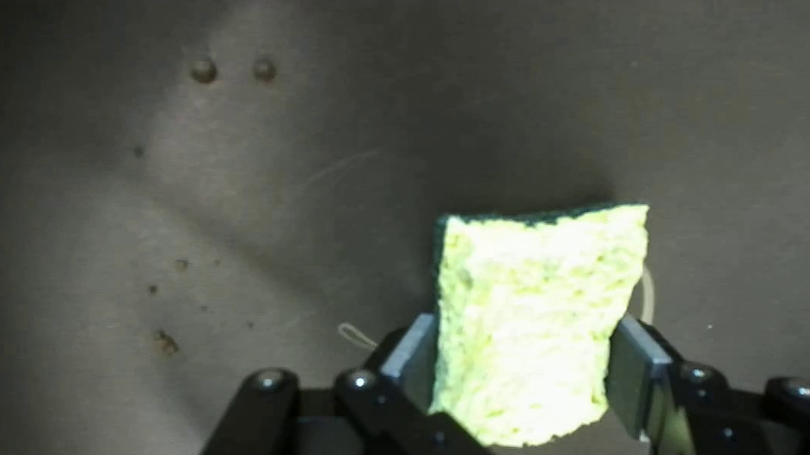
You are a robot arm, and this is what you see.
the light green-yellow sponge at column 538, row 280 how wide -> 4.7 cm
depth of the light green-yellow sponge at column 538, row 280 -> 13.6 cm
